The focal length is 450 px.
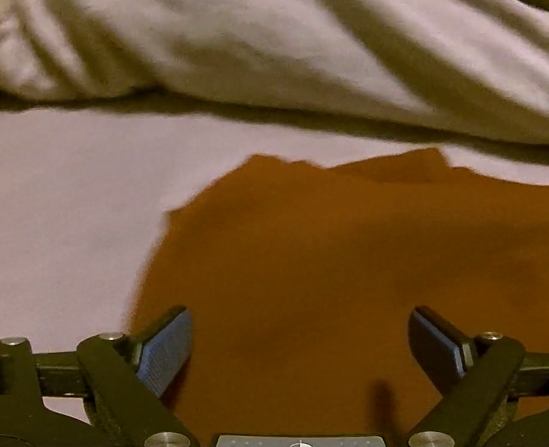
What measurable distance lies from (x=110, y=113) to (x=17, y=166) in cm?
9.0

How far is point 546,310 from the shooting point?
202mm

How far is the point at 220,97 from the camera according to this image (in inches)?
13.42

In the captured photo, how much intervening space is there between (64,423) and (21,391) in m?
0.016

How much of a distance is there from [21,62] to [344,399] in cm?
36.9

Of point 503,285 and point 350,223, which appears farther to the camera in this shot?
point 350,223

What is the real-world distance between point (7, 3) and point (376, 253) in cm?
38.1

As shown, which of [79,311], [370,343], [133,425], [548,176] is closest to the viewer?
[133,425]

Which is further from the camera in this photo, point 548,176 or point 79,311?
point 548,176

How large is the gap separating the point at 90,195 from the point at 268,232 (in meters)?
0.131

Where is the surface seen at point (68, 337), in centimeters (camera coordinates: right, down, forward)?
(-10.8, 6.0, 21.2)

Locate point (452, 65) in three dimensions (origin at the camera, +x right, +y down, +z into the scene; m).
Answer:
(0.125, -0.111, 0.285)

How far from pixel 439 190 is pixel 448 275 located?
0.066 m

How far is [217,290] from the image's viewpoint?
0.701ft

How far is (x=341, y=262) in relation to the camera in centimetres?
22.9

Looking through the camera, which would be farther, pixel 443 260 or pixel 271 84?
pixel 271 84

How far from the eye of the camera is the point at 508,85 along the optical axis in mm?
282

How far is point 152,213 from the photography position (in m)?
0.274

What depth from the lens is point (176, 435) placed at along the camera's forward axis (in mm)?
65

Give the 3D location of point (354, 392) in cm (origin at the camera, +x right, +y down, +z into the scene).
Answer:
(3.3, 7.2, 17.8)

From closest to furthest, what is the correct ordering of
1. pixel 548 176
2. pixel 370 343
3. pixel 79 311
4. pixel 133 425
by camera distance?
pixel 133 425
pixel 370 343
pixel 79 311
pixel 548 176

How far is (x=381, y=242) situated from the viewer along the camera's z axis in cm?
23.8

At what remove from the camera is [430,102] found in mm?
305
